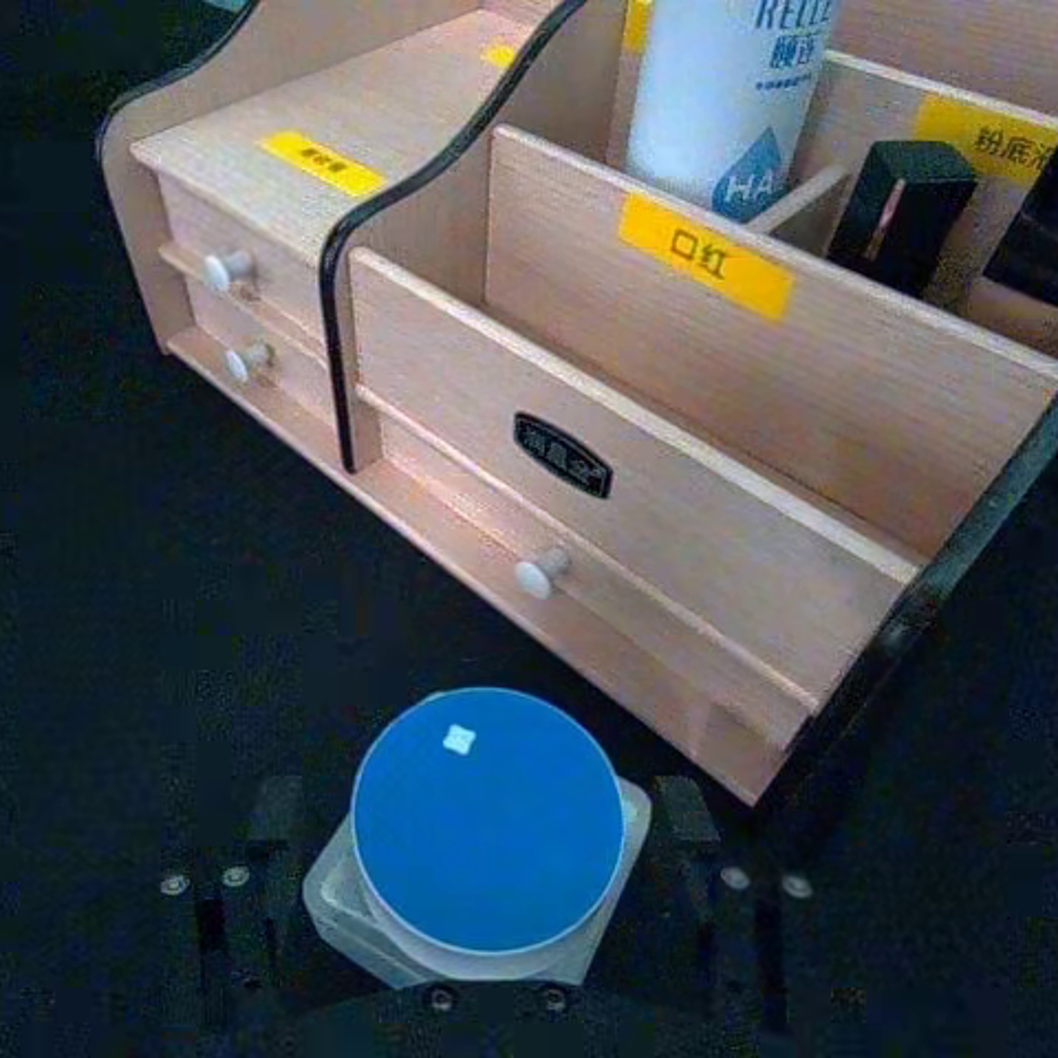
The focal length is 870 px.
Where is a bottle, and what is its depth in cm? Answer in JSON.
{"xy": [730, 76], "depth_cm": 20.3}
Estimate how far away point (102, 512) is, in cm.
29.3
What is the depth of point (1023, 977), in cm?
19.7
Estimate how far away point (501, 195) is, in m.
0.258
